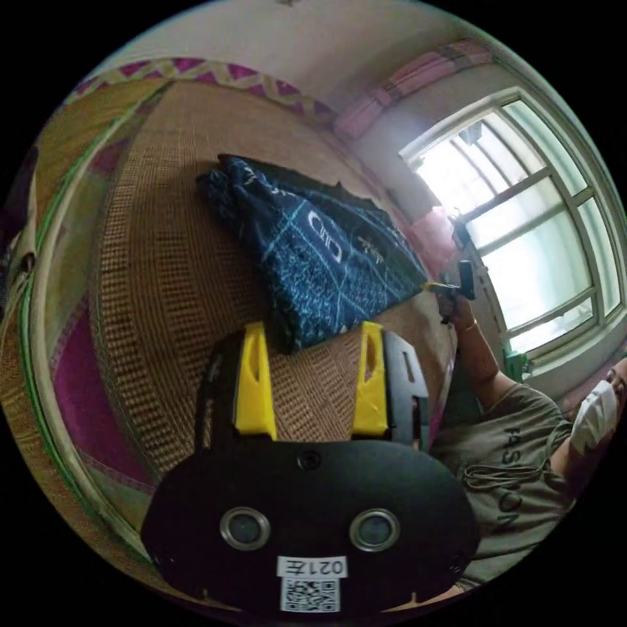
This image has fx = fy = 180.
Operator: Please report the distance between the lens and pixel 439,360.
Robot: 50.1 cm
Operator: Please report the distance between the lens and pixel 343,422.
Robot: 19.5 cm
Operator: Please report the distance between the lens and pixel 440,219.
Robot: 94.9 cm
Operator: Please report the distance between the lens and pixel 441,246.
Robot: 104.5 cm
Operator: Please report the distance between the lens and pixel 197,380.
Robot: 12.0 cm
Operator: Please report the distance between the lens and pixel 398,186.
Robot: 140.0 cm
